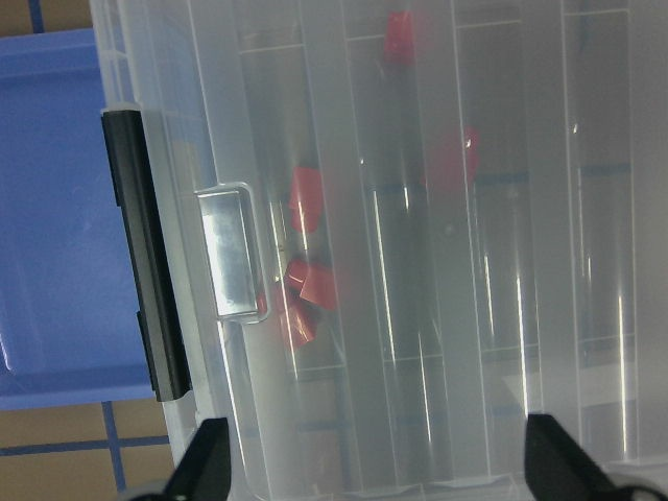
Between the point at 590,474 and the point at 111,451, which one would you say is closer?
the point at 590,474

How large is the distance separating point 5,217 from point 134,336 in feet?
0.54

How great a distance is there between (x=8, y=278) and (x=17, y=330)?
0.05m

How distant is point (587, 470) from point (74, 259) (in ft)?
1.54

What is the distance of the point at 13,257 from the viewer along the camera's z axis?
460mm

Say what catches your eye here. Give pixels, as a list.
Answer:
- lid [314, 287]

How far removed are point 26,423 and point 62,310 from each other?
0.13 meters

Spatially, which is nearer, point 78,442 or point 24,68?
point 24,68

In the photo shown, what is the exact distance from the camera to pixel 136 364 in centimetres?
47.9

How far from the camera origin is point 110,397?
46.7 cm

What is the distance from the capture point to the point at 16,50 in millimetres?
414

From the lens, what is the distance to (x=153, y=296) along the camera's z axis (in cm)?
23.6

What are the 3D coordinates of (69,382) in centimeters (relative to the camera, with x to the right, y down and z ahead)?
(-26.4, 13.1, 47.3)

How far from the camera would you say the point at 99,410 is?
0.49 m

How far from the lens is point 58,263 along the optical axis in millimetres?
462

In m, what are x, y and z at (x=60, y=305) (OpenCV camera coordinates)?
(-0.271, 0.054, 0.468)

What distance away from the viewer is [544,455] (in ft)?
0.43
